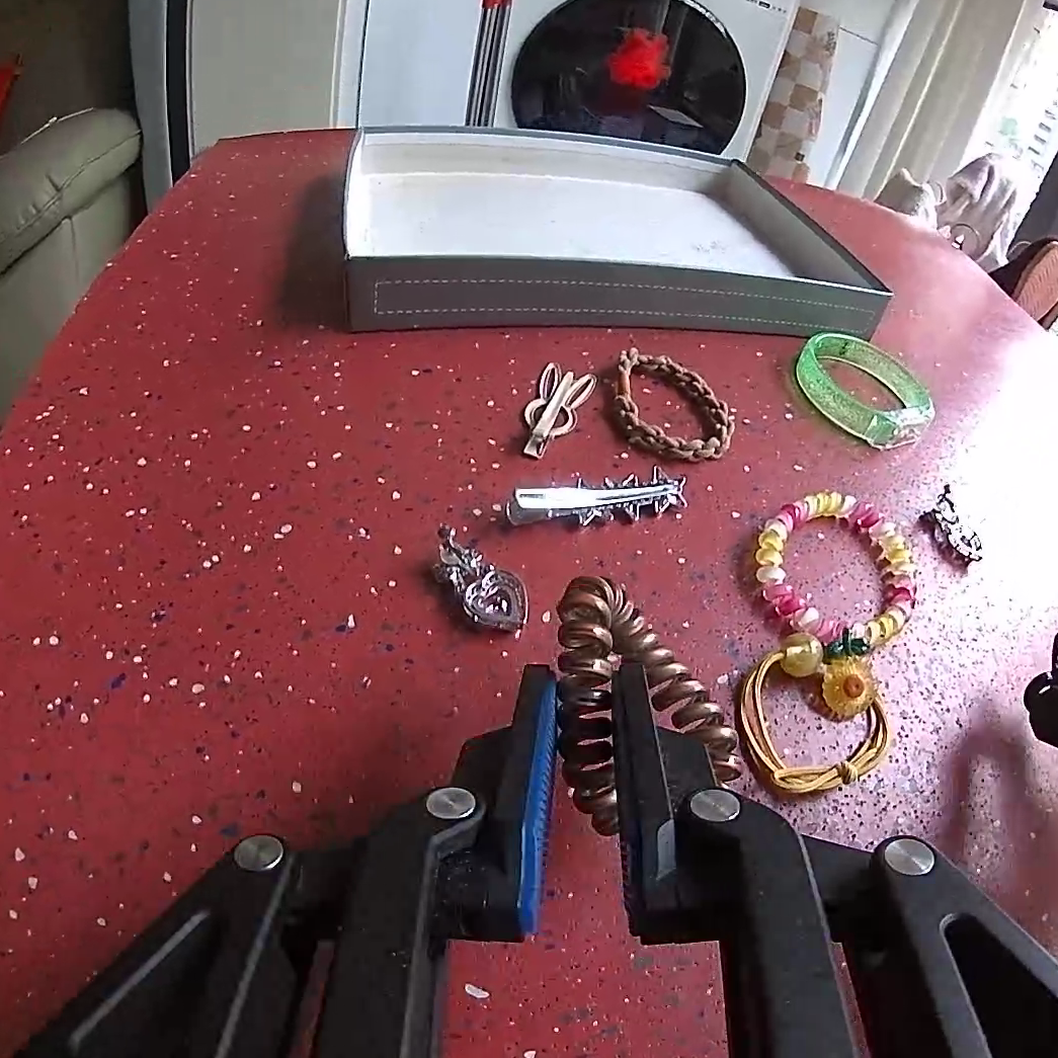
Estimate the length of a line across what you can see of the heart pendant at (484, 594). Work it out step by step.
Real size ≈ 3.2 cm
Edge pixels: (436, 559), (525, 623)
Apparent size = √((525 − 436)² + (623 − 559)²) = 110 px
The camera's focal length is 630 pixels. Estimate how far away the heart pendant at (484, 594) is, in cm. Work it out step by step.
Distance = focal length × real size / apparent size = 630 × 3.2 / 110 = 18.3 cm
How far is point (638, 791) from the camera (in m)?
0.079
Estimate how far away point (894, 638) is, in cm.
19.6
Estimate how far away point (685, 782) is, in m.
0.084
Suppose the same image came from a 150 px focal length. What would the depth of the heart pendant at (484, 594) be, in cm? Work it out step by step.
Distance = focal length × real size / apparent size = 150 × 3.2 / 110 = 4.4 cm
